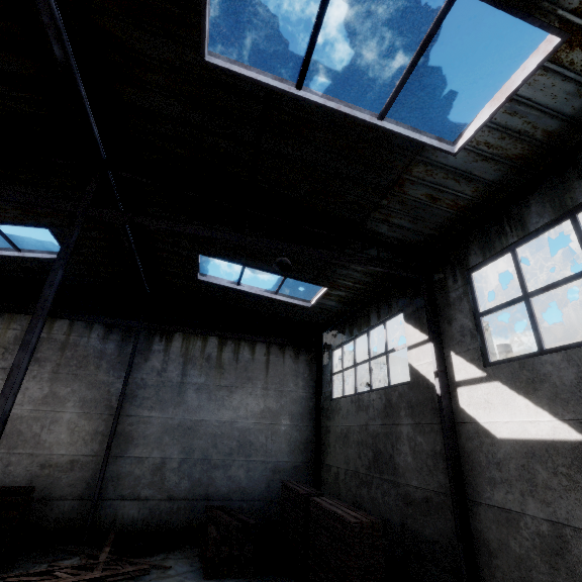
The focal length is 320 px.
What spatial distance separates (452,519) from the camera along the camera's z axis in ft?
21.4

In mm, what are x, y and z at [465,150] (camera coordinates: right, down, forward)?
(3023, -2451, 5498)

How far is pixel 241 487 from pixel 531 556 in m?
9.90

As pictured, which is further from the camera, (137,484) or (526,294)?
(137,484)

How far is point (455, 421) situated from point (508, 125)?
560 cm

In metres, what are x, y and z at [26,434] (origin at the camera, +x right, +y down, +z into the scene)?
(-9.09, 4.93, 11.38)

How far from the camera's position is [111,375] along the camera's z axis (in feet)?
41.7

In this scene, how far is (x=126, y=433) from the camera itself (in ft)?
39.8

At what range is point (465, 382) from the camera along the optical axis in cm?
665

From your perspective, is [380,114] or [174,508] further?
[174,508]

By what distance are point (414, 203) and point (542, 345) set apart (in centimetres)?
348

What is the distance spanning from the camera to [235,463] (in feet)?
41.7

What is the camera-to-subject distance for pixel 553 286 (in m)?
5.22

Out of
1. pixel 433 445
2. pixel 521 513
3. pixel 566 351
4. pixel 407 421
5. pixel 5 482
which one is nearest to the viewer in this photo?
pixel 566 351

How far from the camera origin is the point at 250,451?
42.7 feet

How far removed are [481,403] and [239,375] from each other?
9.81 m

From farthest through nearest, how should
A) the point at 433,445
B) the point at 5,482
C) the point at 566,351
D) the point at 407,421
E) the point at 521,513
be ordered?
1. the point at 5,482
2. the point at 407,421
3. the point at 433,445
4. the point at 521,513
5. the point at 566,351

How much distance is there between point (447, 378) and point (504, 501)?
231 centimetres

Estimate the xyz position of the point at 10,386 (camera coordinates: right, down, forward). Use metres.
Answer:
(-4.25, 1.44, 4.99)

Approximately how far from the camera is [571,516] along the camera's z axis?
4524 mm

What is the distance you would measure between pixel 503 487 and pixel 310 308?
8.32 m

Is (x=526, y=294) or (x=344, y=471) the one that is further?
(x=344, y=471)

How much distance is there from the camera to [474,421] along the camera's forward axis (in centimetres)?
630
